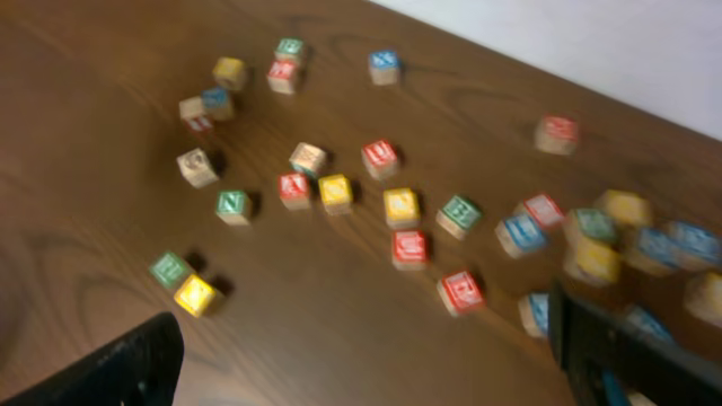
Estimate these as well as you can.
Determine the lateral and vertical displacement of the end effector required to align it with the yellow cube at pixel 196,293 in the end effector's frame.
left: 16.6 cm; down: 16.9 cm

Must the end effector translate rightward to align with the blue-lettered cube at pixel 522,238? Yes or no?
yes

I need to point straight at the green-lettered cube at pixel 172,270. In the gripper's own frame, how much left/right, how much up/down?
left: 19.7 cm; down: 15.3 cm

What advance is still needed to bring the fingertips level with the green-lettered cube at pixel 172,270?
around 24.5 cm

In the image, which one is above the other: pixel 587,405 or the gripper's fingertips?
the gripper's fingertips

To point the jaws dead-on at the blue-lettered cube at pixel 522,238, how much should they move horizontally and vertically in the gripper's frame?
right: 16.6 cm; down: 11.7 cm

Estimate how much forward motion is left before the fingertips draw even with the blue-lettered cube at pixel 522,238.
around 25.2 cm

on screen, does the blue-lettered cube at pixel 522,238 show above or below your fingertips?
above

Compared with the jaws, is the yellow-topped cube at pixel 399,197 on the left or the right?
right

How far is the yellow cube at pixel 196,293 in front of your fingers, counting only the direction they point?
around 22.7 cm

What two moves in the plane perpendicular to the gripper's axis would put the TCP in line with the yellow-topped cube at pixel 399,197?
right: 4.4 cm; down: 9.1 cm

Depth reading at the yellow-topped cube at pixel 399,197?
around 39.9 cm

